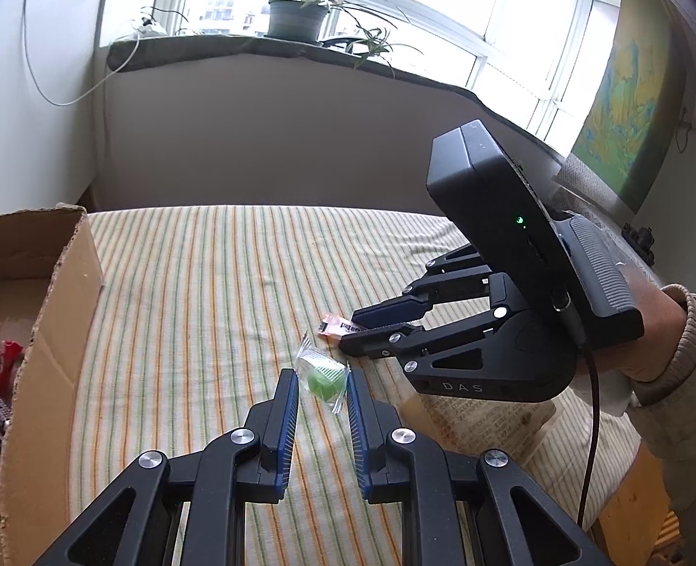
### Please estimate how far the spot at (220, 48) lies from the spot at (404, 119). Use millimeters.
~474 mm.

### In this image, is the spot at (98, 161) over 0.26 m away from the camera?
Yep.

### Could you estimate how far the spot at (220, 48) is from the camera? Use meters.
~0.446 m.

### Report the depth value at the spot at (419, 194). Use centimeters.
~89.6 cm.

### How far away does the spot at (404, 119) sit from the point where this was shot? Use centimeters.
~70.0 cm.

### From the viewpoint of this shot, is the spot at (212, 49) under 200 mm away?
Nope.

